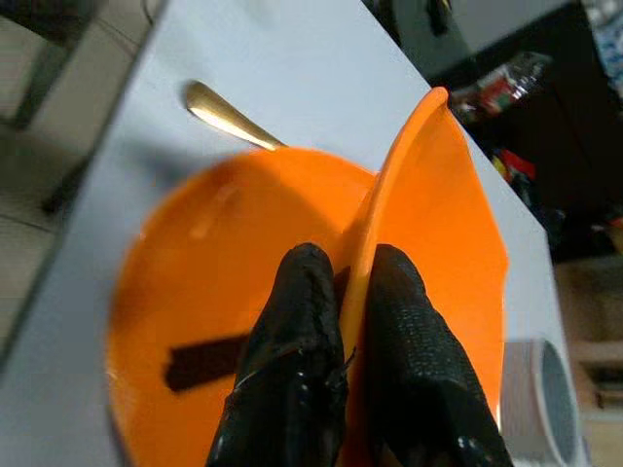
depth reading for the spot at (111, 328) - 14cm
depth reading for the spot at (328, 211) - 24cm
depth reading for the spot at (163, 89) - 20cm
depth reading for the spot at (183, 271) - 17cm
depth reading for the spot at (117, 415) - 13cm
